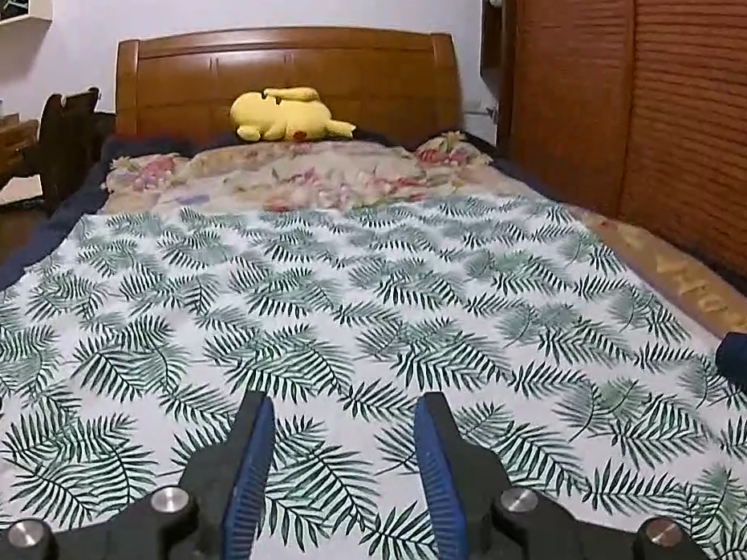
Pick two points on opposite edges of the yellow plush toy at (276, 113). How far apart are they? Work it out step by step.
Real size ~ 37.8 cm
Opposite edges: (231, 114), (330, 113)
Apparent size = sqrt((330 - 231)**2 + (114 - 113)**2) = 99 px
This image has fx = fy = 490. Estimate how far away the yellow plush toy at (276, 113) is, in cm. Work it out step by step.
Distance from the camera = focal length * real size / apparent size = 490 * 37.8 / 99 = 187.1 cm
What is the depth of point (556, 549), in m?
0.07
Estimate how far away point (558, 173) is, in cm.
151.2
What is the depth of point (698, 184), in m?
0.90
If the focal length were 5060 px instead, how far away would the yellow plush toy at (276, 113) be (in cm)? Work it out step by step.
Distance from the camera = focal length * real size / apparent size = 5060 * 37.8 / 99 = 1932.0 cm
